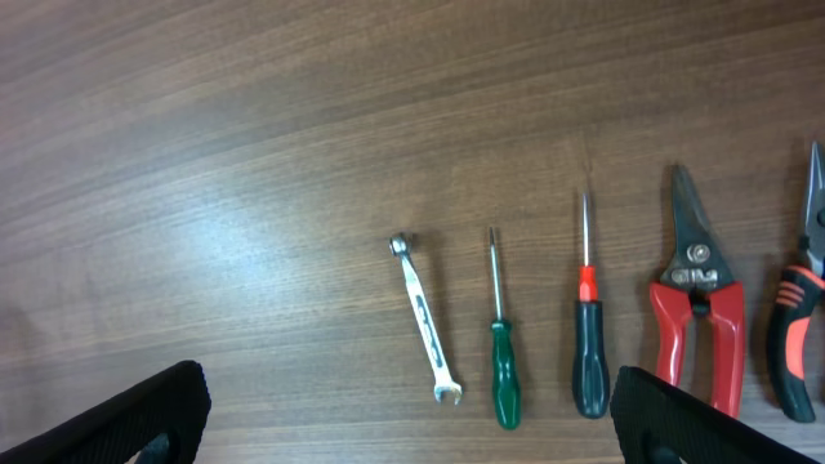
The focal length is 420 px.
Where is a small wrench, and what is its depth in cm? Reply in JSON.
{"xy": [445, 386], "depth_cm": 29.9}
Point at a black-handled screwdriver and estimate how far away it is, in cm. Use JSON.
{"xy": [591, 379], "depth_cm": 26.5}
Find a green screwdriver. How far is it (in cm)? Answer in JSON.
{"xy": [505, 379], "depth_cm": 28.1}
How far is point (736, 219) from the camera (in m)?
0.266
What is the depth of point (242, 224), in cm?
35.0
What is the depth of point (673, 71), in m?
0.278
